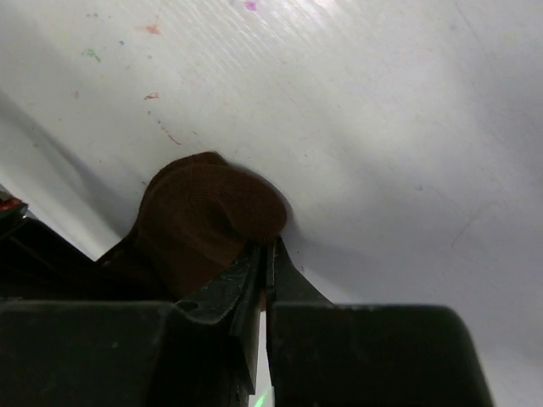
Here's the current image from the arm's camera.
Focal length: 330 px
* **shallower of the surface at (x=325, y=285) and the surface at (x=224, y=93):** The surface at (x=224, y=93).
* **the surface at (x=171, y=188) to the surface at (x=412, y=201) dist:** 0.10 metres.
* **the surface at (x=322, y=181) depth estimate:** 0.12 metres.
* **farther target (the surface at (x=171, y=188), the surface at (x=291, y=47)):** The surface at (x=171, y=188).
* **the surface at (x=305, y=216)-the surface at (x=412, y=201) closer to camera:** The surface at (x=412, y=201).
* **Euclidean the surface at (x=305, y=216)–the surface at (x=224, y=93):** 0.05 metres.
